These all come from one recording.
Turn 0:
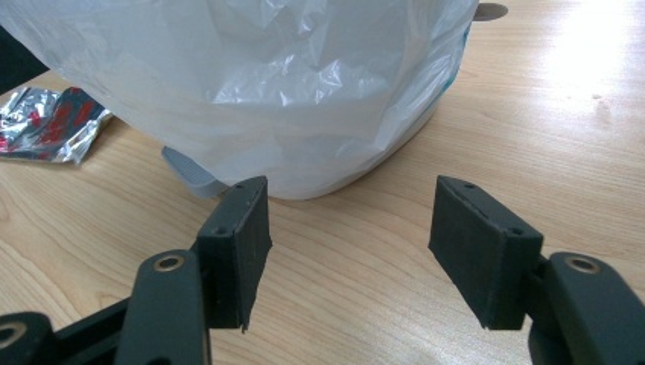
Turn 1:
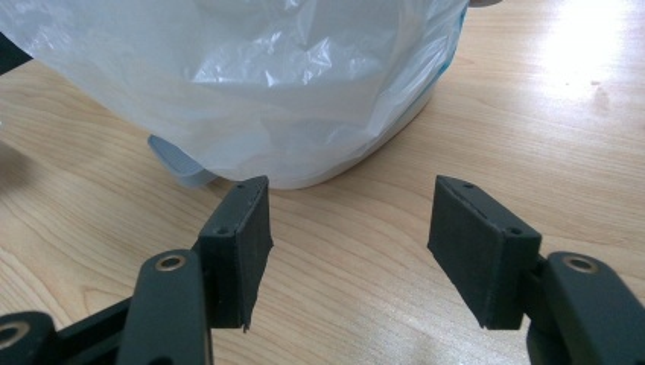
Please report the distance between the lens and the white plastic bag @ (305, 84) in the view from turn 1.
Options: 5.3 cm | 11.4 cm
11.4 cm
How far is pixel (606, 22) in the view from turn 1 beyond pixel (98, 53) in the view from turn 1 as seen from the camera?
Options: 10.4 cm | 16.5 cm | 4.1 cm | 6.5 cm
16.5 cm
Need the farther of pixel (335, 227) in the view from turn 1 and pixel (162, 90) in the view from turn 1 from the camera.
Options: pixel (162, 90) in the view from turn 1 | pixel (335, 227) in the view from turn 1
pixel (335, 227) in the view from turn 1
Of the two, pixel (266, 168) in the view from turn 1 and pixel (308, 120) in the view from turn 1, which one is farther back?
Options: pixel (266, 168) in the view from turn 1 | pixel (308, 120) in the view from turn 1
pixel (266, 168) in the view from turn 1
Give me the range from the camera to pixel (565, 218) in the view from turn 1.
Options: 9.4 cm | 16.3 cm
16.3 cm
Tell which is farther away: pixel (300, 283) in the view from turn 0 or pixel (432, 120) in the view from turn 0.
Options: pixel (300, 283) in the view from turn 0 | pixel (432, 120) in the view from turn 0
pixel (432, 120) in the view from turn 0
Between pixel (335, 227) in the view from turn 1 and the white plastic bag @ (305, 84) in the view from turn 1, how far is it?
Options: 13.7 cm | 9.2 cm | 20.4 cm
9.2 cm
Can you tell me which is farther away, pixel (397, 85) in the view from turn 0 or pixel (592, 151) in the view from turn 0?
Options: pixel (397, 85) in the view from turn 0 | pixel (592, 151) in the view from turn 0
pixel (592, 151) in the view from turn 0
